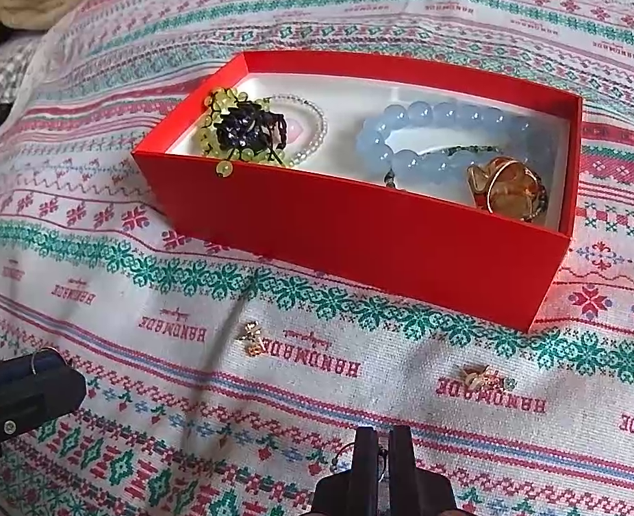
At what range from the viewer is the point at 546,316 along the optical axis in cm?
15.1

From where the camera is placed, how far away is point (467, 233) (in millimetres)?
126

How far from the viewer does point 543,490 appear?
0.364 feet

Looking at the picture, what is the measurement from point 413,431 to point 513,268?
6.8cm

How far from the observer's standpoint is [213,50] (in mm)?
312

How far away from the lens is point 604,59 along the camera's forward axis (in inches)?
10.21

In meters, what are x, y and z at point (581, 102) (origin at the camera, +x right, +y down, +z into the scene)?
(0.110, -0.074, 0.149)

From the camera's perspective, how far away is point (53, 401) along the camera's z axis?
134mm

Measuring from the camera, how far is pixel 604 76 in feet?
0.814

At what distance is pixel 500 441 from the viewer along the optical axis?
0.409 ft

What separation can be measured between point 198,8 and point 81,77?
151 mm

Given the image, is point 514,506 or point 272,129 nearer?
point 514,506

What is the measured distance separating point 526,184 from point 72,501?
22.0 cm

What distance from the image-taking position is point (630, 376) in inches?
4.88

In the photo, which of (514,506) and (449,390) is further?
(449,390)

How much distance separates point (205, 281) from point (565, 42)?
1.069ft

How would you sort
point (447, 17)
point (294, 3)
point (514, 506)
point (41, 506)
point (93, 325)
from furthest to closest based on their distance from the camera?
point (294, 3)
point (447, 17)
point (93, 325)
point (41, 506)
point (514, 506)

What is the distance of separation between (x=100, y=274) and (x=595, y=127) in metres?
0.294

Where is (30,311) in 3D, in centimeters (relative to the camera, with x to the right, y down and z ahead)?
(-17.2, 2.2, 20.7)

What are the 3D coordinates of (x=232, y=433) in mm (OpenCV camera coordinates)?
(-34, 65, 149)

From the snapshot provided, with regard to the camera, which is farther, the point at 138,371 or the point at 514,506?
the point at 138,371

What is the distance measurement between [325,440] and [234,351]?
0.054m

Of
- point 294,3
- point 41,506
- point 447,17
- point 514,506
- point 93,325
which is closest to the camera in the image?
point 514,506
